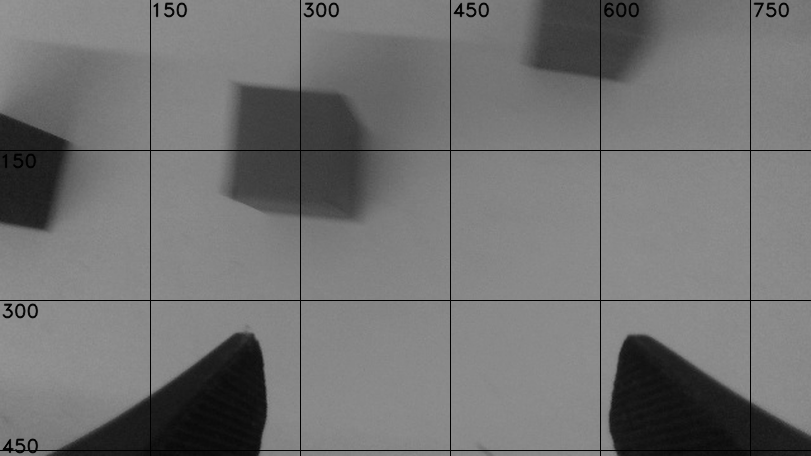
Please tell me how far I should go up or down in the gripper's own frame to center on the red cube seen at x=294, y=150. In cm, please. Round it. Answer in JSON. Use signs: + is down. {"down_cm": -2}
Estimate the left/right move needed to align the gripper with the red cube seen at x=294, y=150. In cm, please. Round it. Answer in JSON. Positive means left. {"left_cm": 5}
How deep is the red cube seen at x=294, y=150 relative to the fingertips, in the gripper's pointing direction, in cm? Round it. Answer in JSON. {"answer_cm": 14}
